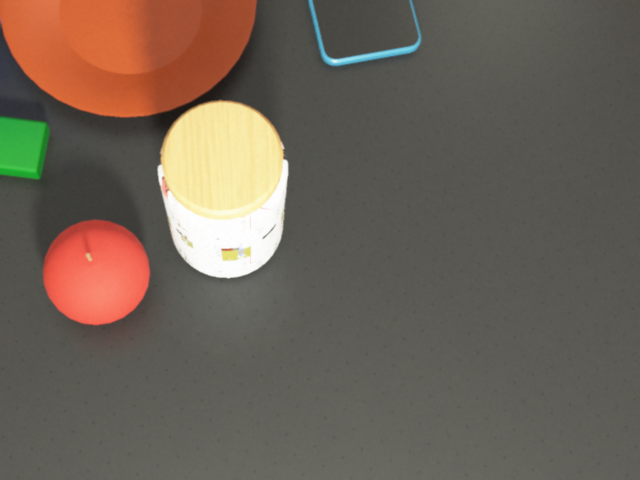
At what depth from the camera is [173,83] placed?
32.28 inches

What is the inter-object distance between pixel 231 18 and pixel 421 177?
180mm

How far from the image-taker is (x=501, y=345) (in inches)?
31.19

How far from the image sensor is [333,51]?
83.9 cm

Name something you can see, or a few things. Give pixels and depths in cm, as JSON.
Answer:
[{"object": "jar", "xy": [224, 187], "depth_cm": 66.6}]

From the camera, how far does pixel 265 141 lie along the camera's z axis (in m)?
0.676

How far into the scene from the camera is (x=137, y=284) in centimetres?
74.2

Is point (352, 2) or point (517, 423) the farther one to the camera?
point (352, 2)

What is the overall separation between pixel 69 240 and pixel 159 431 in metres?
0.140

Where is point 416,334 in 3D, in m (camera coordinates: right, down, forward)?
(0.066, 0.065, 0.791)

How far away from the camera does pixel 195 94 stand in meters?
0.810

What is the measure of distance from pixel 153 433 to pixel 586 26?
0.436 metres

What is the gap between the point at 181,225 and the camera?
2.314 ft

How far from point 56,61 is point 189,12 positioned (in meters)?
0.103

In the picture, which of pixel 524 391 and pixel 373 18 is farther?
pixel 373 18

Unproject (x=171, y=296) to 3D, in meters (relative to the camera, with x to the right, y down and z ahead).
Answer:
(-0.102, 0.039, 0.789)

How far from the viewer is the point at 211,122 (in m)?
0.677
